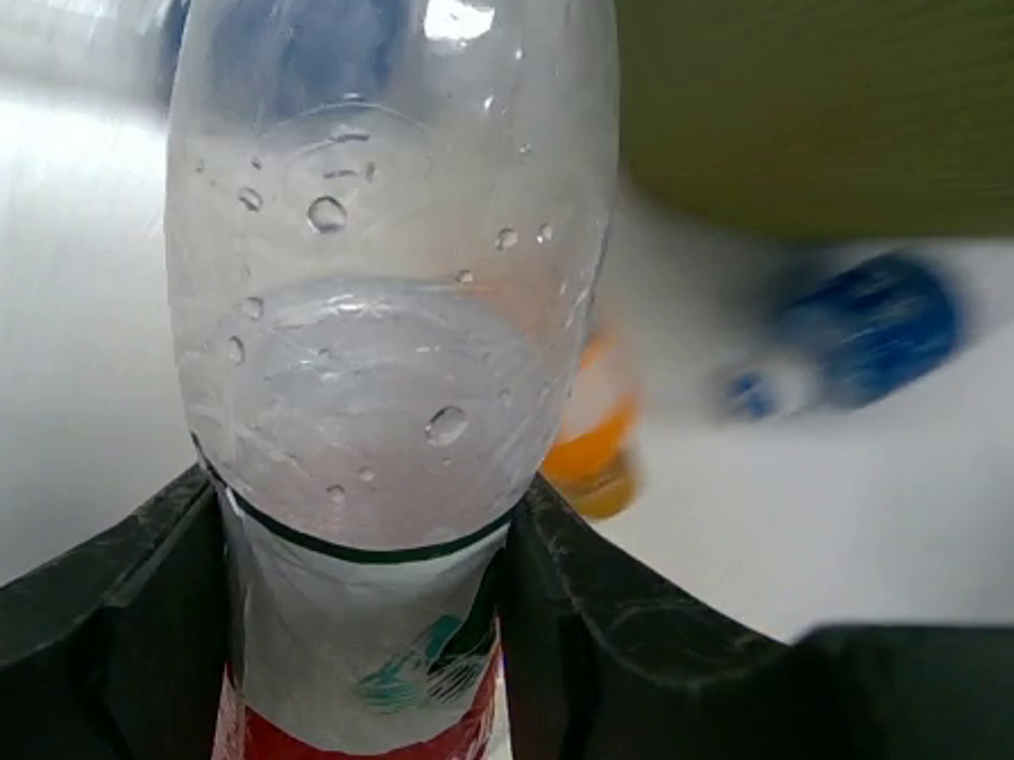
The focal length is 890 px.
Q: If the blue label at x=879, y=325 slid into the orange bottle at x=590, y=466, which way would the orange bottle at x=590, y=466 get knocked from the camera's view, right or left?
A: left
Q: If the blue label at x=879, y=325 slides left in the image, does the sideways gap between it and the orange bottle at x=590, y=466 get smaller?
A: yes
